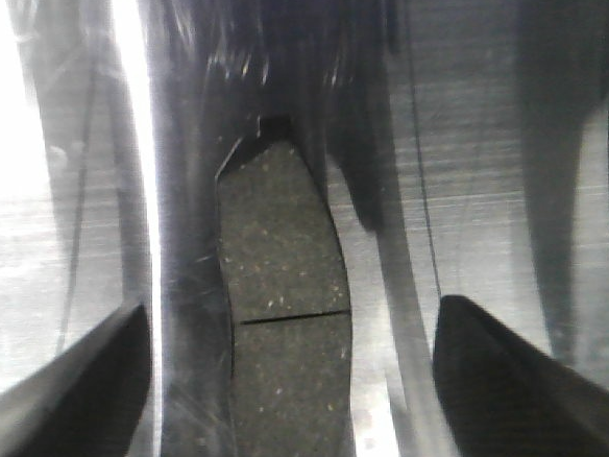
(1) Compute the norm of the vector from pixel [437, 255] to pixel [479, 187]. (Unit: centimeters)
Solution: 2.6 centimeters
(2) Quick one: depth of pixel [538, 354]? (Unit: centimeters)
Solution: 9.4 centimeters
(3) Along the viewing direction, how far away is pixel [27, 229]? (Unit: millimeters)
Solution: 162 millimeters
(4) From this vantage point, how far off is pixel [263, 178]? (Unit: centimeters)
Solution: 15.2 centimeters
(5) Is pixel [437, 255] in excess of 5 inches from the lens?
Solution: yes
